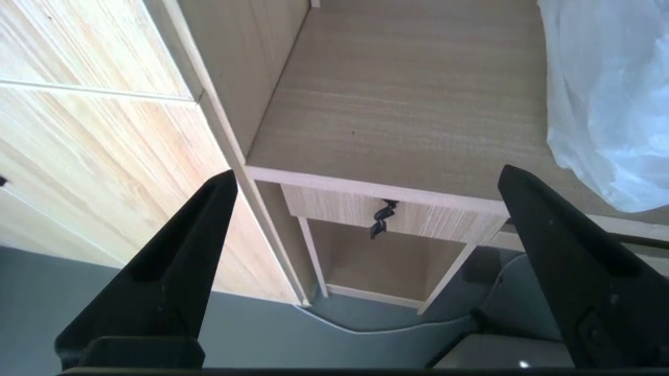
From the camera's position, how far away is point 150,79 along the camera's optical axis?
290 millimetres

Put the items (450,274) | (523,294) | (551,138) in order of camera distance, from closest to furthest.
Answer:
(551,138) < (450,274) < (523,294)

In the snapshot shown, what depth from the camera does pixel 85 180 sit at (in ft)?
1.575

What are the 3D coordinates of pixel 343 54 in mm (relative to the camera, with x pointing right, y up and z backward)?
(13, 209, -505)

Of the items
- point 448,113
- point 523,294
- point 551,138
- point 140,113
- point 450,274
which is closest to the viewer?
point 140,113

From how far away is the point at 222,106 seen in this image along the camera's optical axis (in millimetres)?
331

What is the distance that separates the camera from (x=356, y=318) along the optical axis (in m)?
1.010

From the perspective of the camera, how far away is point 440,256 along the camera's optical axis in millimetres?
771

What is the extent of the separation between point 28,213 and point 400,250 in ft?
2.837

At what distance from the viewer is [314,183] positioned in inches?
16.11

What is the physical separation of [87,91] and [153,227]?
13.44 inches

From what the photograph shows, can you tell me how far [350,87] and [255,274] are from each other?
1.570ft

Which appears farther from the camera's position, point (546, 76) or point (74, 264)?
point (74, 264)

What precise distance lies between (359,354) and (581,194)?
0.775 meters

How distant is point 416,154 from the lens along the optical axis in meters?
0.407

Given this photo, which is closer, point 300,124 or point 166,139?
point 166,139

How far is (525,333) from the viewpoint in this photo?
3.168ft

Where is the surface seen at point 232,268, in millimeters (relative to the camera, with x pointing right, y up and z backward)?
(-227, -166, -756)

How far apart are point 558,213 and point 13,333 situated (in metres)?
1.458

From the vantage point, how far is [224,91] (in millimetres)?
332

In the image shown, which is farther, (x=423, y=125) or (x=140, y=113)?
(x=423, y=125)

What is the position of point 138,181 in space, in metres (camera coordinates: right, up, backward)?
(-0.265, 0.018, -0.455)

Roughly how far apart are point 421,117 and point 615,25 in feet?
0.683
